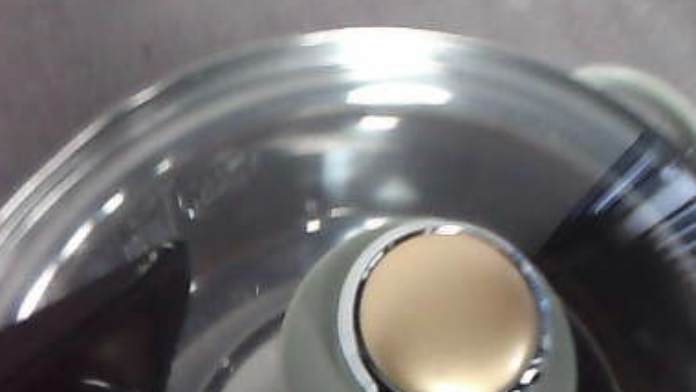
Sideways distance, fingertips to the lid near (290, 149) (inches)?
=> 2.3 in left
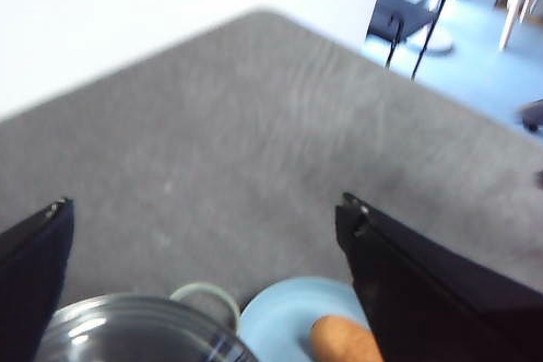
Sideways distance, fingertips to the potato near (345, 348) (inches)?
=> 5.4 in right
